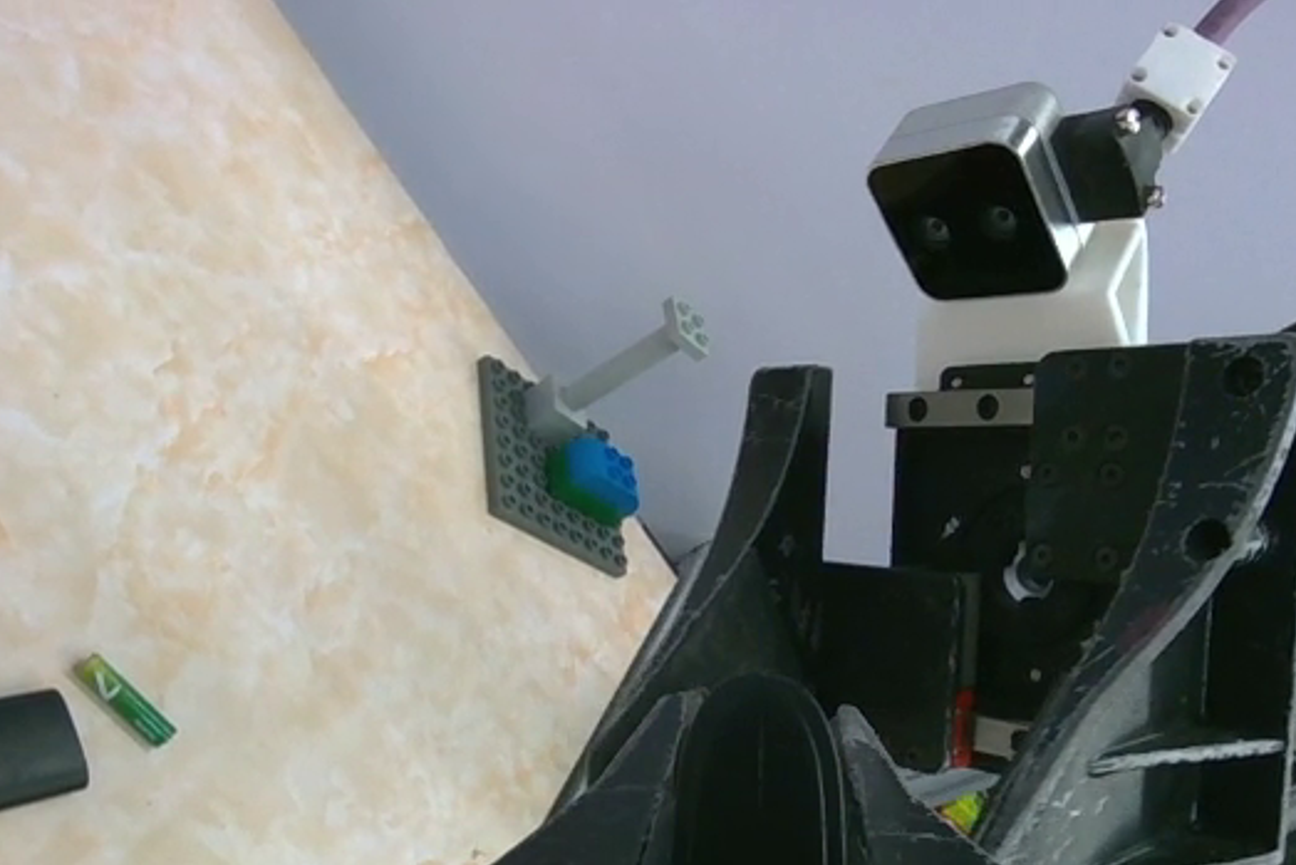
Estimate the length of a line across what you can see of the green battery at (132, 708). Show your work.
Real size ≈ 4.3 cm
Endpoints: (82, 661), (165, 739)
Size in pixels = √((165 - 82)² + (739 - 661)²) = 114 px
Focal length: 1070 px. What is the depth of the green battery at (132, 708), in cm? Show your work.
Depth = focal length · real size / size in pixels = 1070 · 4.3 / 114 = 40.4 cm
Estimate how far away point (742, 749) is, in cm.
9.3
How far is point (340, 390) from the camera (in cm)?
60.4
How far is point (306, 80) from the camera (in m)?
0.700
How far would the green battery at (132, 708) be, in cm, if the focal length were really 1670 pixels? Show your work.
Depth = focal length · real size / size in pixels = 1670 · 4.3 / 114 = 63.0 cm
